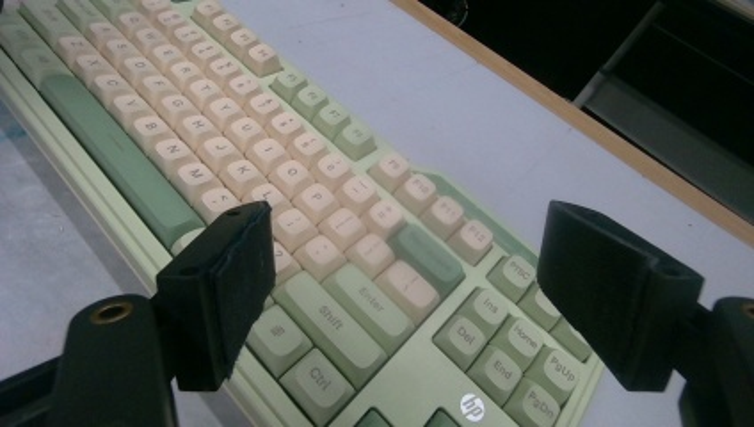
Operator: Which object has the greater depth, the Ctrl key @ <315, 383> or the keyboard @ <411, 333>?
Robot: the keyboard
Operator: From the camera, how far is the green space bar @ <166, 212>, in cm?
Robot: 16.3 centimeters
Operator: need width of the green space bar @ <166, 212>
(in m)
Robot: 0.018 meters
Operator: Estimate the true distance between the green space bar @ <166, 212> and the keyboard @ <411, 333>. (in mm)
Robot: 116 millimeters
